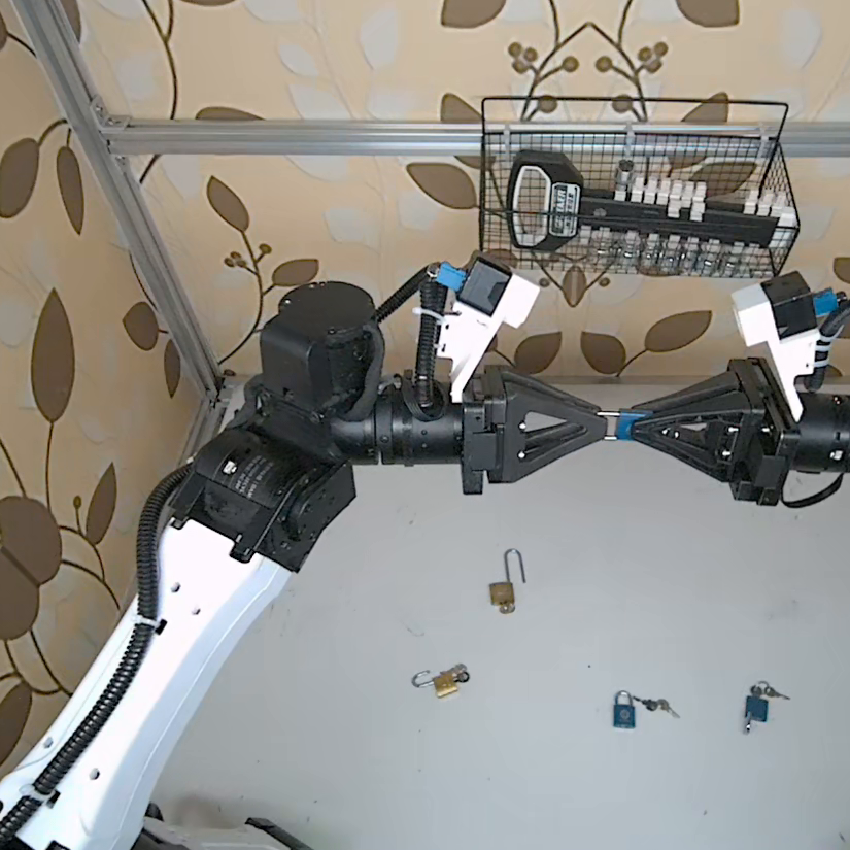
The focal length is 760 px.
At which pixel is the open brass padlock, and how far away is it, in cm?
(502, 595), 98.2 cm
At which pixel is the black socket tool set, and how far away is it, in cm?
(657, 232), 87.4 cm
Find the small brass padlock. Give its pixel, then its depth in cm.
(445, 684), 90.4 cm
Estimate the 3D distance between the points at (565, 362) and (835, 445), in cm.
75.9
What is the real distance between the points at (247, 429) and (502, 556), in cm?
57.7
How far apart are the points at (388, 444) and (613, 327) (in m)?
0.762
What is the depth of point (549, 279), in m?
1.123
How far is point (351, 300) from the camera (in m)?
0.454
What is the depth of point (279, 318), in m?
0.435
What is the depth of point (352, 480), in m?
0.478
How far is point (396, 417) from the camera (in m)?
0.492
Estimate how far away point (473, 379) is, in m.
0.517
